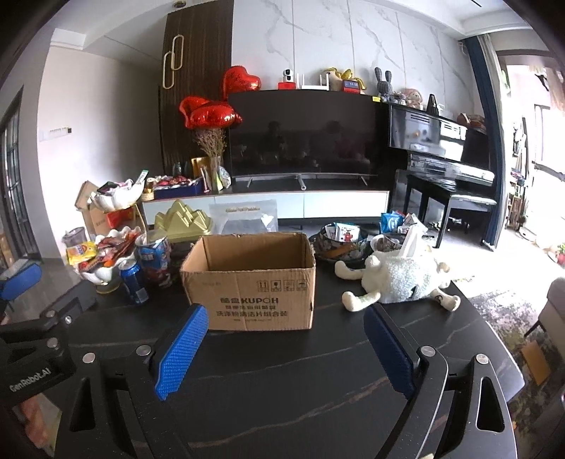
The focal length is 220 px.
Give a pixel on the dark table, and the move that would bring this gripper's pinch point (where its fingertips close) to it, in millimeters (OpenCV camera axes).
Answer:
(283,388), offset (-6, 202, 169)

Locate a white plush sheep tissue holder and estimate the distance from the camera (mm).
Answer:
(403, 274), 430 mm

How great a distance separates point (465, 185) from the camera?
4.531 feet

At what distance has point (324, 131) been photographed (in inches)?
60.84

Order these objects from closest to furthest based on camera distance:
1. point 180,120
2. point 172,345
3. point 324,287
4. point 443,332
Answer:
point 172,345 → point 443,332 → point 324,287 → point 180,120

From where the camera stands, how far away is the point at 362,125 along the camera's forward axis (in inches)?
59.58

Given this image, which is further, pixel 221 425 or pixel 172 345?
pixel 221 425

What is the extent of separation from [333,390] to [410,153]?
1472 millimetres

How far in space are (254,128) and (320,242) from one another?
4.212 feet

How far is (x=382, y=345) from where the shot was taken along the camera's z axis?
0.088 meters

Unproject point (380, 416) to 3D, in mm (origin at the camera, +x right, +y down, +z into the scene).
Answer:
(147, 269, 234)

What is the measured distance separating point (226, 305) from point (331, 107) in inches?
65.01

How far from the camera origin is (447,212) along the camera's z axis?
52.91 inches

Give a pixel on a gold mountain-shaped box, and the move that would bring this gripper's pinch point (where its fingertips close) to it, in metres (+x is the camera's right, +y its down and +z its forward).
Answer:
[184, 221], offset (-0.299, -0.100, 0.458)

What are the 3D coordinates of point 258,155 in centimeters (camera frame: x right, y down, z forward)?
(-21.7, -69.6, 162.7)

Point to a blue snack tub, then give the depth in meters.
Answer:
(155, 260), 0.484 meters

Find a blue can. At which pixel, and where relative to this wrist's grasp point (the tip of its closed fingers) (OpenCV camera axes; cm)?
[134, 282], offset (-36.9, 6.0, 30.0)

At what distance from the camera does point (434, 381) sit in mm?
51

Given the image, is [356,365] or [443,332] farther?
[443,332]

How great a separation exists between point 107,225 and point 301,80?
2444 millimetres

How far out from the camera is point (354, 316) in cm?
43.7

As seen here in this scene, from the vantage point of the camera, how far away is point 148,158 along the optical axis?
9.174 feet
